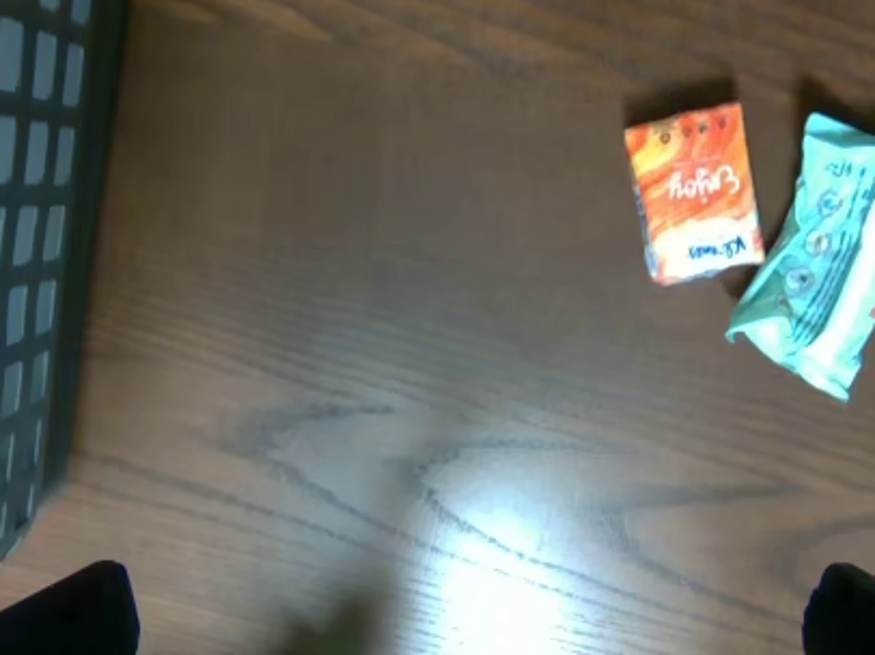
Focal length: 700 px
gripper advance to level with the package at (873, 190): 251 mm
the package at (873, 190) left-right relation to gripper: right
